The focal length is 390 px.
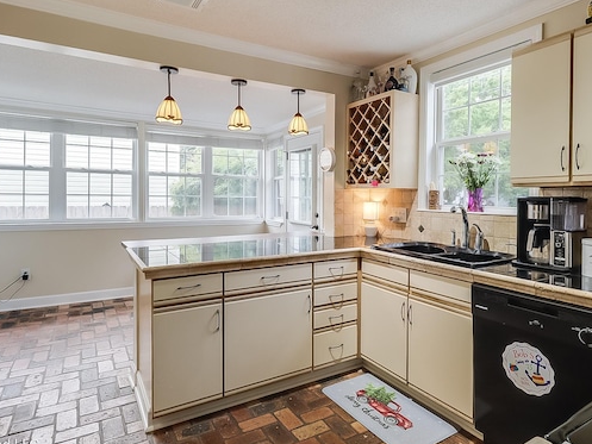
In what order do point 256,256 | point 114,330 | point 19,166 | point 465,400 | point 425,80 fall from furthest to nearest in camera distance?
point 19,166 → point 114,330 → point 425,80 → point 256,256 → point 465,400

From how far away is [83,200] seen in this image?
16.3 feet

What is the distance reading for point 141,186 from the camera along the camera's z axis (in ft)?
17.2

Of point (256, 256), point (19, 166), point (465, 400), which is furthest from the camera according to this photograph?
point (19, 166)

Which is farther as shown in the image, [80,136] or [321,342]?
[80,136]

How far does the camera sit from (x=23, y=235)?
4.61 meters

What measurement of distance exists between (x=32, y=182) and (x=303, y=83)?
3545mm

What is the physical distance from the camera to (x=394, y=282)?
2514 millimetres

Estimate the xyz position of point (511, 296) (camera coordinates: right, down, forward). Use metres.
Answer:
(1.02, 0.35, 1.78)

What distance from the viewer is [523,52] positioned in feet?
6.77

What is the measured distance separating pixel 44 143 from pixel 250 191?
8.92ft

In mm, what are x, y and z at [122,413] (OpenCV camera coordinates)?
(-1038, 1149, 2412)

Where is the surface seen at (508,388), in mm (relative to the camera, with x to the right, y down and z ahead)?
(1011, 792, 1811)

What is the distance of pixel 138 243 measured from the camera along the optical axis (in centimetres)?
312

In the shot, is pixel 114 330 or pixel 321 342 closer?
pixel 321 342

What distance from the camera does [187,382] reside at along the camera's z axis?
7.45 feet

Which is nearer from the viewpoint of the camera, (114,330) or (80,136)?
(114,330)

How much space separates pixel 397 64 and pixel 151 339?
2774 millimetres

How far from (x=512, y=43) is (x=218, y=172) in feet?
14.2

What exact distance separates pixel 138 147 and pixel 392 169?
3.60 metres

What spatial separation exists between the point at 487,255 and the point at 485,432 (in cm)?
105

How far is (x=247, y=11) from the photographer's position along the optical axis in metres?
2.41

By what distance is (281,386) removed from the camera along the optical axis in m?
2.64
